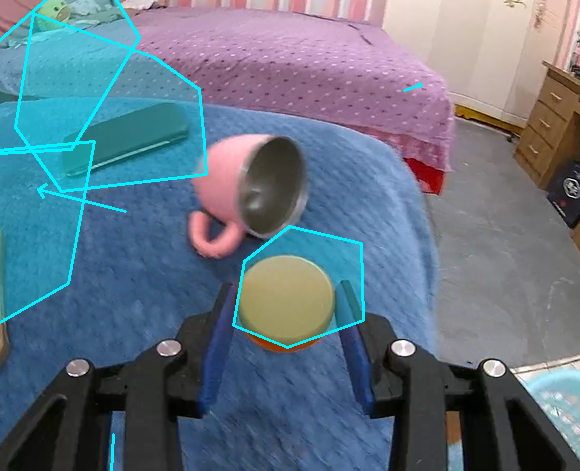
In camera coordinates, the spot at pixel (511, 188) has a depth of 1.414 m.
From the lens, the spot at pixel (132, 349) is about 0.169 m away.
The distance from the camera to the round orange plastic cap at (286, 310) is 0.117 m.
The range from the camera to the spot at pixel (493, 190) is 1.358 m.
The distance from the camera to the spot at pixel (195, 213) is 0.248 m.
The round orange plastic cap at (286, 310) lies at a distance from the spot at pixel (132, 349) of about 0.117 m.
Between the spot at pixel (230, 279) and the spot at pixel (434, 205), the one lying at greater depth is the spot at pixel (434, 205).
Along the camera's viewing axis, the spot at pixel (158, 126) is 0.323 m out.
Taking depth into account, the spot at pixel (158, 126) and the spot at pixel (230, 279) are 0.217 m apart.
